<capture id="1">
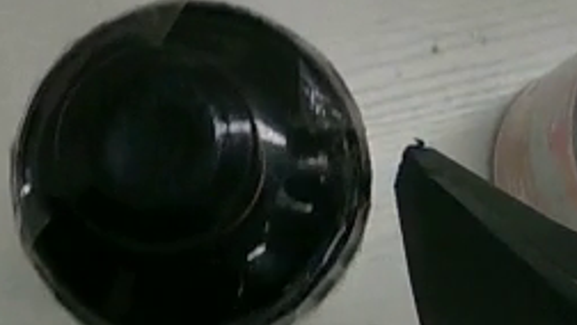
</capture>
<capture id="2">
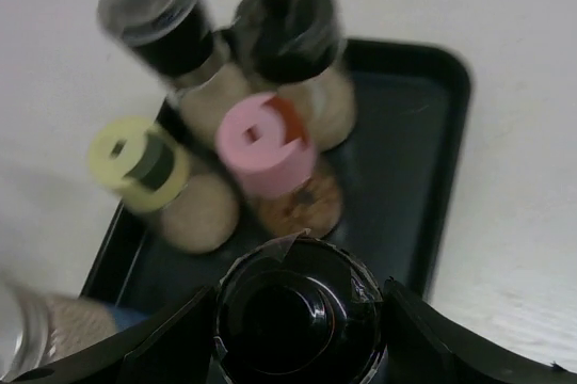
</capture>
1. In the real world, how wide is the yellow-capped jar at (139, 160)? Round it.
5 cm
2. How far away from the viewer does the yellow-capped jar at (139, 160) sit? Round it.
23 cm
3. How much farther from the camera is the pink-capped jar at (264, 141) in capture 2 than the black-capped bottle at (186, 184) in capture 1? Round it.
9 cm
